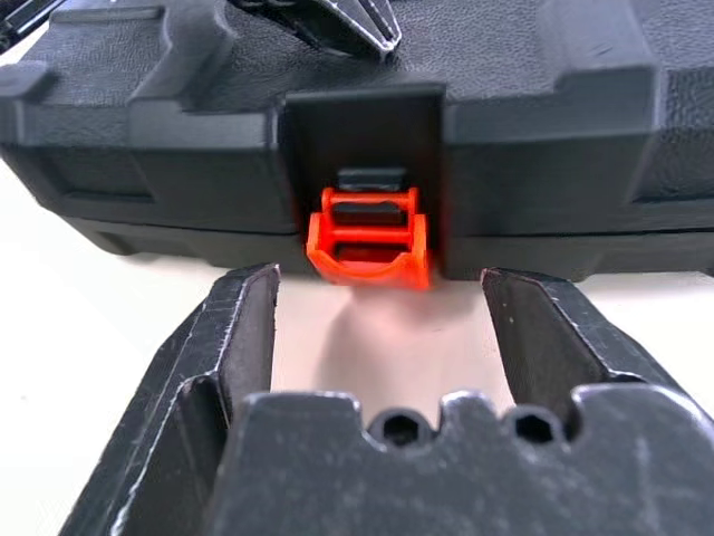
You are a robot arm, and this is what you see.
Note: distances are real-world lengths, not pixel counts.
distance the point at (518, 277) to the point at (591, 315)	2.3 cm
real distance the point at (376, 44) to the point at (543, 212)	5.3 cm
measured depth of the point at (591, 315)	7.3 cm
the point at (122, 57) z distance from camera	12.8 cm
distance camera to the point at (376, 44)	9.8 cm
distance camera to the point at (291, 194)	10.7 cm
